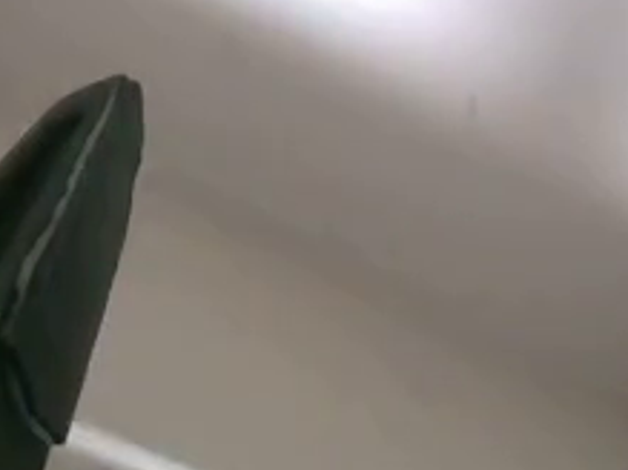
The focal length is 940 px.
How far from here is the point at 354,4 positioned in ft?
0.92

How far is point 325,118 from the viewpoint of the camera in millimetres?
294

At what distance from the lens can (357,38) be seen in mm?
285

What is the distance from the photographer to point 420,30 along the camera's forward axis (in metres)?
0.28

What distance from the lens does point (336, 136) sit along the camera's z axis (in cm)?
29.5

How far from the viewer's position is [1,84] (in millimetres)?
300

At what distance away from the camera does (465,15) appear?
0.28 metres

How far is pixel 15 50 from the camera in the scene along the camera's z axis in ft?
0.97
